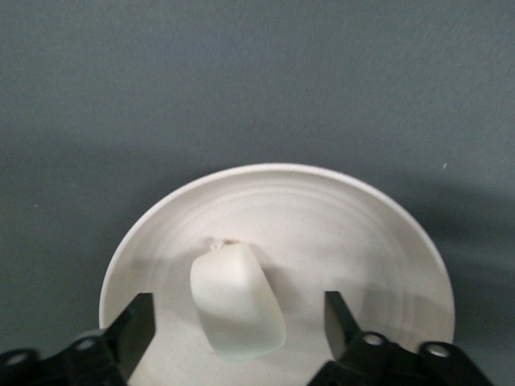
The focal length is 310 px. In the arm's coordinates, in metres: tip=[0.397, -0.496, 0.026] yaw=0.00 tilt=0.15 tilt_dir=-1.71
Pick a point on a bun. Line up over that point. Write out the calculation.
Bun: at (237, 304)
Going straight down, the gripper lands at: (240, 314)
Gap right in the image ≈ 0.000 m
Gap up in the image ≈ 0.012 m
Image right, in the arm's axes = (cos(yaw), sin(yaw)) = (cos(0.00), sin(0.00)) = (1.000, 0.000)
Image up, in the arm's axes = (-sin(yaw), cos(yaw)) = (0.000, 1.000)
Move = gap right * image right + gap up * image up = 0.000 * (1.000, 0.000) + 0.012 * (0.000, 1.000) = (0.000, 0.012) m
Goal = tip + move = (0.397, -0.496) + (0.000, 0.012) = (0.397, -0.484) m
Distance to move = sqrt(0.000^2 + 0.012^2) = 0.012 m
Lined up before moving (within 0.02 m)? 0.012 < 0.02, so yes
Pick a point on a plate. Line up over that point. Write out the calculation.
Plate: at (386, 240)
Going straight down, the gripper lands at: (240, 314)
Gap right in the image ≈ 0.083 m
Gap up in the image ≈ 0.031 m
Image right, in the arm's axes = (cos(yaw), sin(yaw)) = (cos(0.00), sin(0.00)) = (1.000, 0.000)
Image up, in the arm's axes = (-sin(yaw), cos(yaw)) = (0.000, 1.000)
Move = gap right * image right + gap up * image up = 0.083 * (1.000, 0.000) + 0.031 * (0.000, 1.000) = (0.083, 0.031) m
Goal = tip + move = (0.397, -0.496) + (0.083, 0.031) = (0.480, -0.465) m
Distance to move = sqrt(0.083^2 + 0.031^2) = 0.089 m
Lined up before moving (within 0.02 m)? 0.089 >= 0.02, so no
